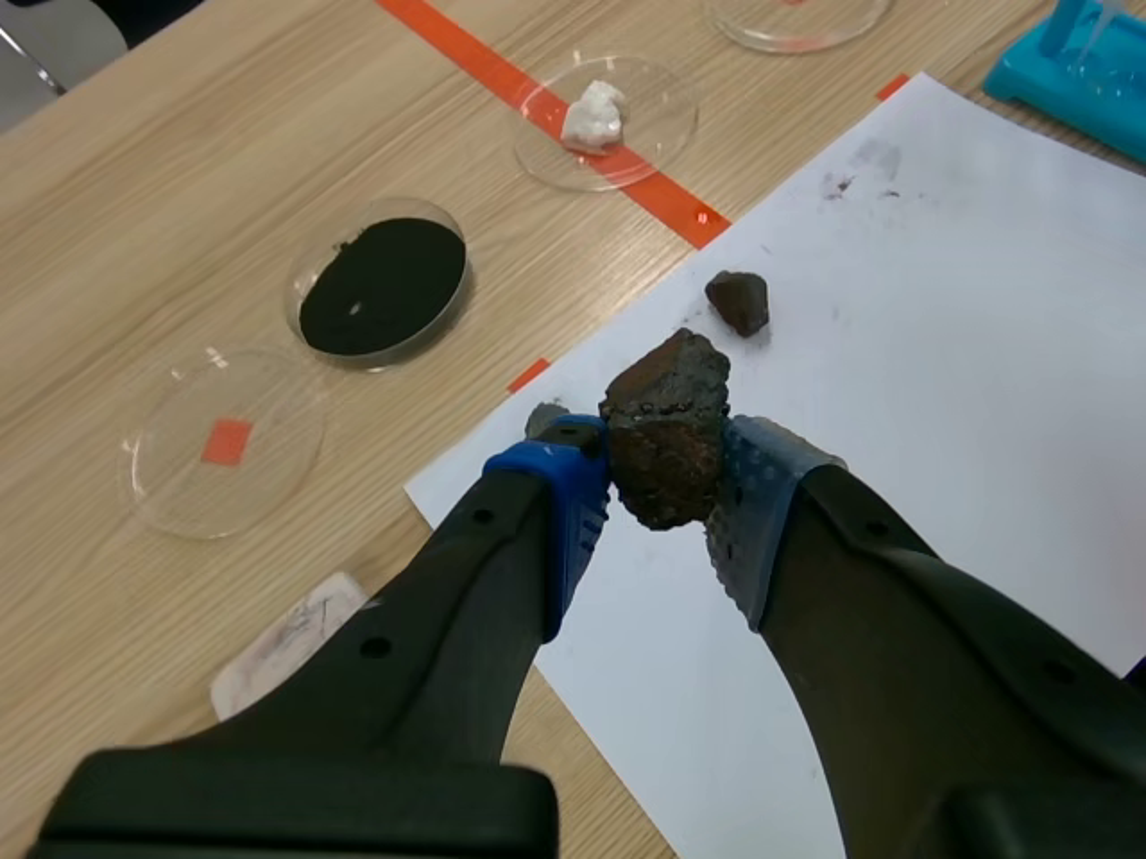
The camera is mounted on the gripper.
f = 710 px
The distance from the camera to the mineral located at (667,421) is 5 inches.
